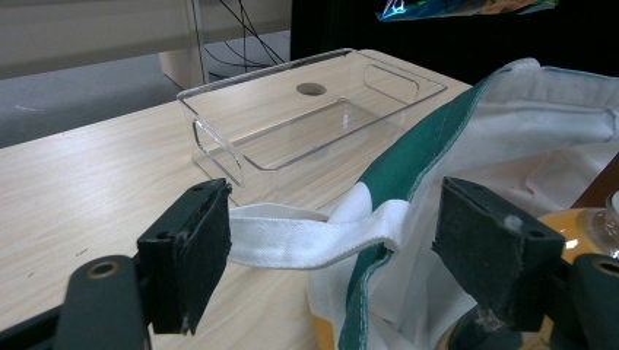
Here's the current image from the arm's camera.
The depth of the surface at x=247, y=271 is 24.9 cm.
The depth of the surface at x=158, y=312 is 6.8 cm.
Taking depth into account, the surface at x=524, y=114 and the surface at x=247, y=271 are 25.1 cm apart.
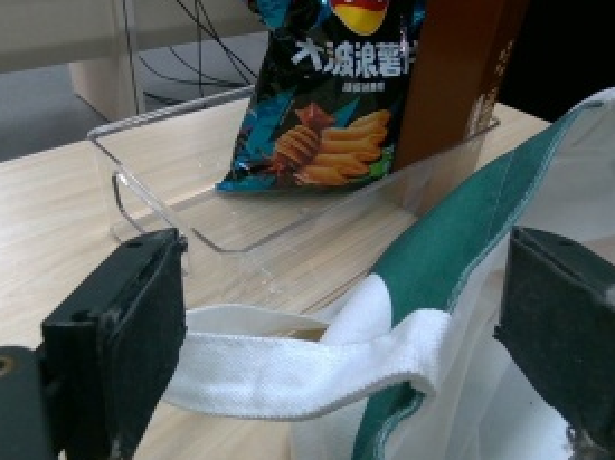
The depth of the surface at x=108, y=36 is 149.3 cm.
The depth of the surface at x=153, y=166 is 40.9 cm.
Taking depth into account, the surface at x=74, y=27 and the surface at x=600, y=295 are 164.0 cm apart.
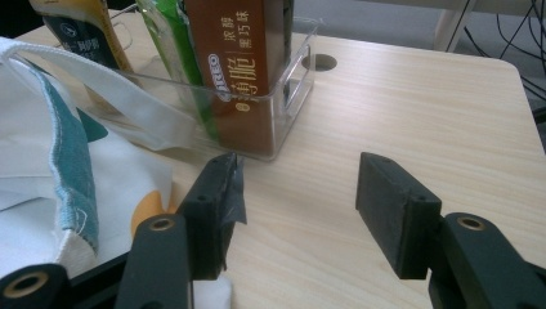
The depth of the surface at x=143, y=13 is 22.7 cm.
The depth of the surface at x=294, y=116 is 30.6 cm.
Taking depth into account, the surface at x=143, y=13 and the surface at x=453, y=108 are 32.8 cm apart.
